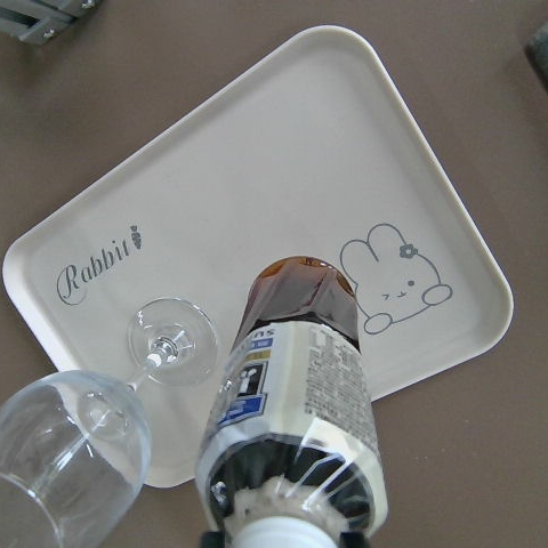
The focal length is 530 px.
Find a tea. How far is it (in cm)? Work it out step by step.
Position in the image: (296, 377)
Opposite edges: (215, 402), (370, 402)
Apparent span = 370 − 215 = 155 px
Physical span ≈ 4.8 cm
Distance = focal length × physical span / apparent span = 530 × 4.8 / 155 = 16.4 cm
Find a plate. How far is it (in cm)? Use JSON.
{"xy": [327, 148], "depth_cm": 32.9}
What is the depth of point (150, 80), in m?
0.347
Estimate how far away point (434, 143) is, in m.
0.313
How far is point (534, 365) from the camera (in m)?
0.329
